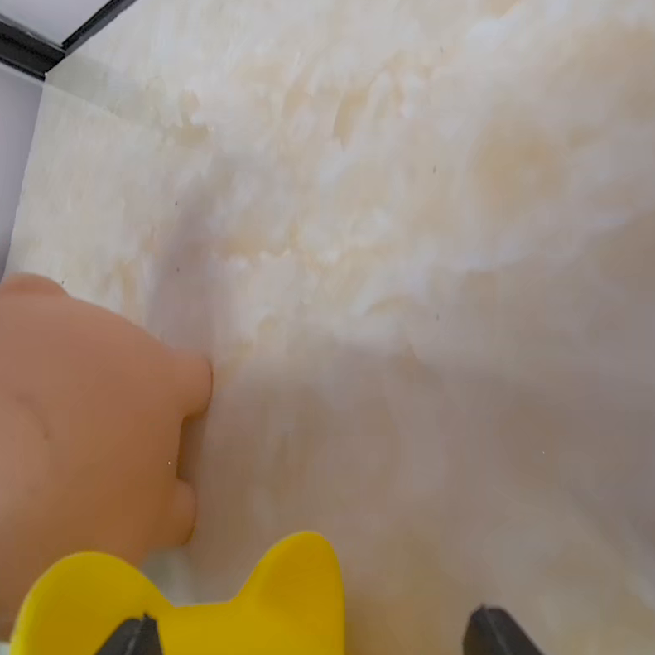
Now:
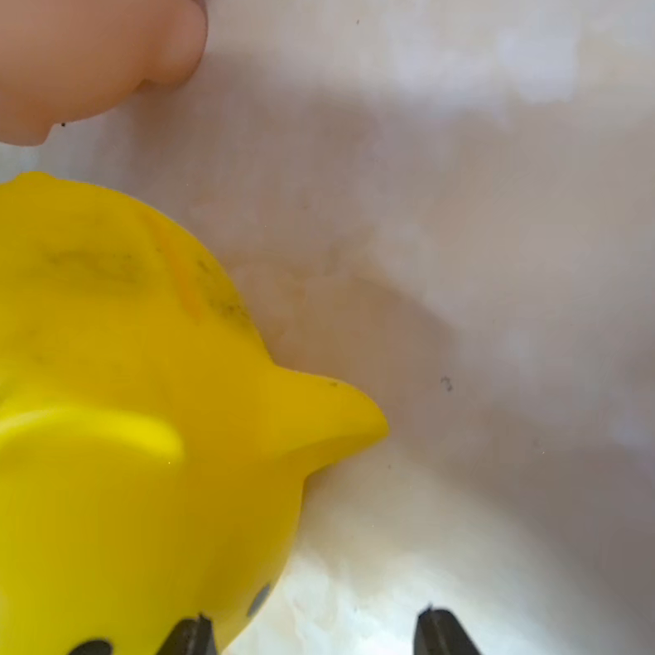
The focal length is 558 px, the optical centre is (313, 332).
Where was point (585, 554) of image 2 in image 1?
out of view
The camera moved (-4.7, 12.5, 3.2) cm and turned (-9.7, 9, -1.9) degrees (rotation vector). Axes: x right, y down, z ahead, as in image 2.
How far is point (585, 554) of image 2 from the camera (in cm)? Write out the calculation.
Match in image 1: out of view, so can't triangulate
Depth by eye ~ 11.1 cm
